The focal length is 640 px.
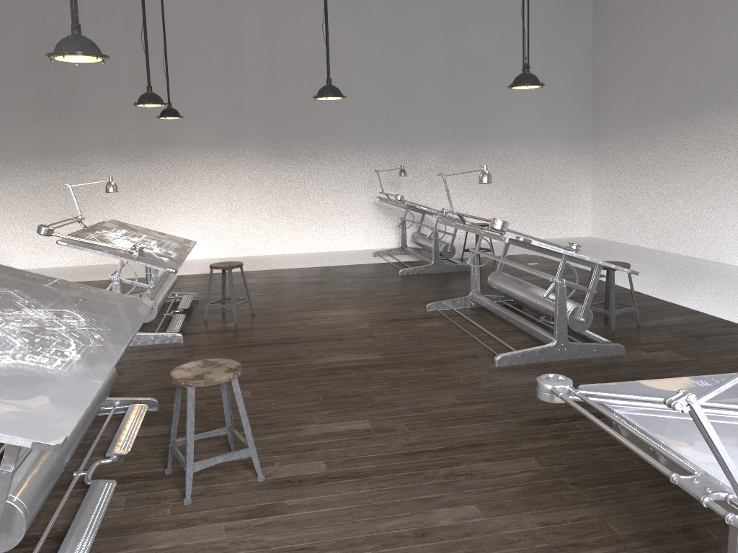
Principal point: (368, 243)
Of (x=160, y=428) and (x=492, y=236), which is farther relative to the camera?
(x=492, y=236)

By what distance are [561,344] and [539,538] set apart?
2223mm

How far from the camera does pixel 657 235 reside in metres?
9.52

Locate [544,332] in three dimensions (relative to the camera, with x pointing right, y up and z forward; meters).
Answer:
(1.30, -0.66, 4.73)

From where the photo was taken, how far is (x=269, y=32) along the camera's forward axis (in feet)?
32.7

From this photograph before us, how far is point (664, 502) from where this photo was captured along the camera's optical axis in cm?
262

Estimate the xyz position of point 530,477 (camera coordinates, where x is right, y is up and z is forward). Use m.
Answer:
(0.73, -1.05, 2.87)

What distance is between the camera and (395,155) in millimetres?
10563

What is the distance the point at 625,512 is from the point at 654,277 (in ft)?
17.7

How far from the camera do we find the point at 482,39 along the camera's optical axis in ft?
34.8

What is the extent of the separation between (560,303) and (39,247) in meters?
8.24

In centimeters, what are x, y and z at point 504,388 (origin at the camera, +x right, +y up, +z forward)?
(84, -91, 398)

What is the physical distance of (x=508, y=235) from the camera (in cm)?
436

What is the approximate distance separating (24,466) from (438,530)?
1.57 meters

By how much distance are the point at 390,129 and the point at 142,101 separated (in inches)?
210

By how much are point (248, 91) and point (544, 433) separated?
8008mm

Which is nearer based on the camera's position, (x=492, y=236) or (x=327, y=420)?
(x=327, y=420)

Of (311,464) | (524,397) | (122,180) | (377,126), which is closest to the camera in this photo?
(311,464)

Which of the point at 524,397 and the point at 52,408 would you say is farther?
the point at 524,397

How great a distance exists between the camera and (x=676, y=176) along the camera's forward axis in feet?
29.6

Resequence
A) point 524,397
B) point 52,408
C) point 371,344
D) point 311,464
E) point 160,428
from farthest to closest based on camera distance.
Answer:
point 371,344
point 524,397
point 160,428
point 311,464
point 52,408

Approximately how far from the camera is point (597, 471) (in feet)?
9.51

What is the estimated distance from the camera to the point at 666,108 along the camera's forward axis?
30.1 feet
